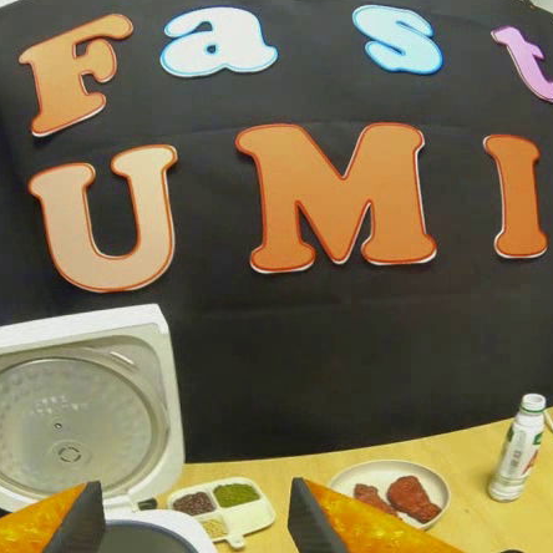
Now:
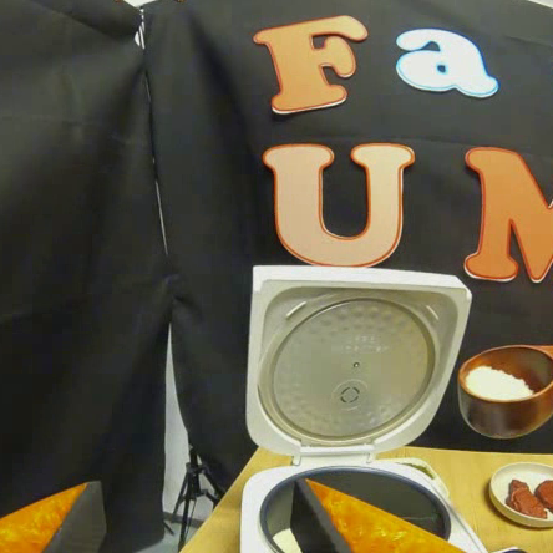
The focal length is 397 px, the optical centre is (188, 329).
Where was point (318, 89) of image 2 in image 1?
[76, 101]
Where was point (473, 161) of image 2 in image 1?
[246, 144]
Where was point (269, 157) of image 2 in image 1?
[34, 185]
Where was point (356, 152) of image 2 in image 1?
[116, 162]
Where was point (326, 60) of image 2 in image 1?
[87, 67]
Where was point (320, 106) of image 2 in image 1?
[79, 120]
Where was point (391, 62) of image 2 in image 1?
[156, 55]
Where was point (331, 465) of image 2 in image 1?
hidden
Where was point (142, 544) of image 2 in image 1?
out of view
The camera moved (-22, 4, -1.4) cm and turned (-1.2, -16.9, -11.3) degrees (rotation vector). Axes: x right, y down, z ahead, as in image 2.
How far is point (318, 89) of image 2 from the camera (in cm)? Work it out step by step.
Match in image 1: (76, 101)
Lens distortion: too large to triangulate
Depth ≈ 74.3 cm
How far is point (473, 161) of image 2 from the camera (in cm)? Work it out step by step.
Match in image 1: (246, 144)
Lens distortion: too large to triangulate
Depth ≈ 59.3 cm
